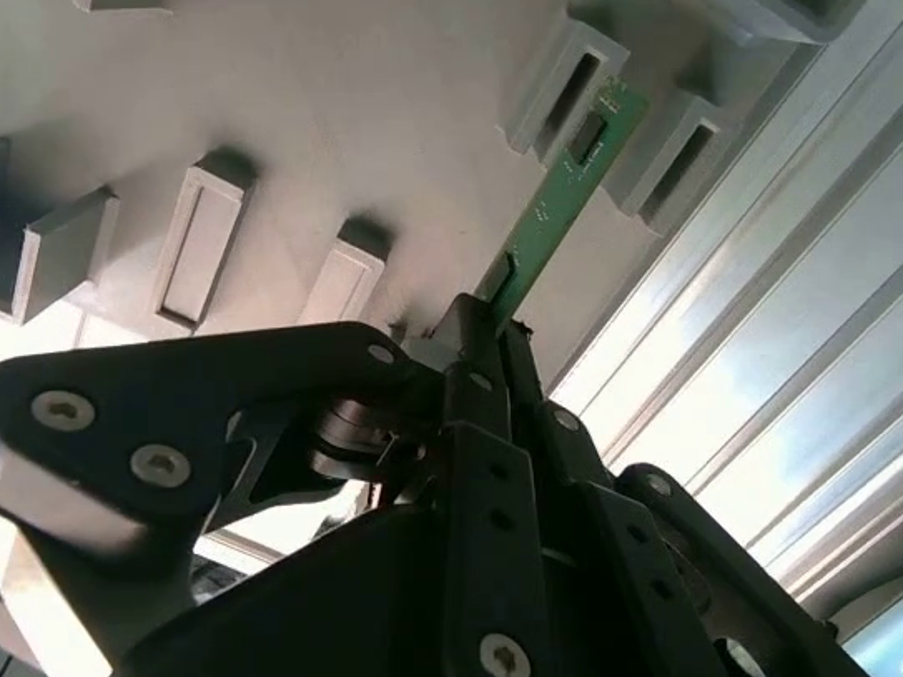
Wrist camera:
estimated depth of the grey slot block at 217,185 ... 19.7 centimetres
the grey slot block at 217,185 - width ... 1.9 centimetres
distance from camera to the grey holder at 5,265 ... 20.0 centimetres
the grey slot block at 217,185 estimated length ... 5.9 centimetres
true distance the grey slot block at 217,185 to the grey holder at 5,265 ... 7.0 centimetres
